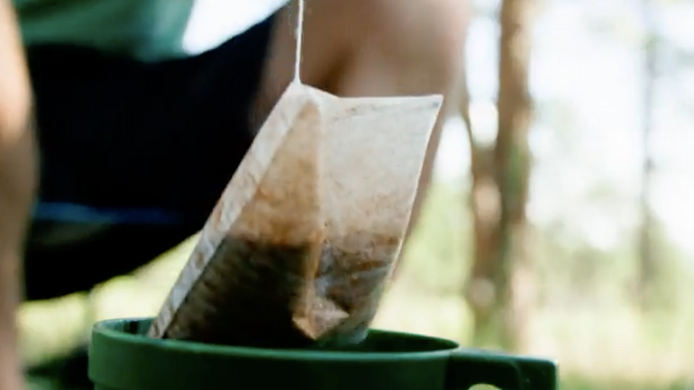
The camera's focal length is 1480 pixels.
The distance of the mug rim seen at (267, 354) from the coffee filter bag seen at (305, 226) is about 3.9 centimetres.
The distance of the surface at (214, 275) from the surface at (324, 231) is about 2.9 centimetres.
The distance of the surface at (255, 260) from the surface at (241, 316) is about 1.5 centimetres.
Looking through the camera, the mug rim seen at (267, 354) is about 33.6 centimetres away.
The z-distance from the camera to the coffee filter bag seen at (305, 226) is 36.1 centimetres.
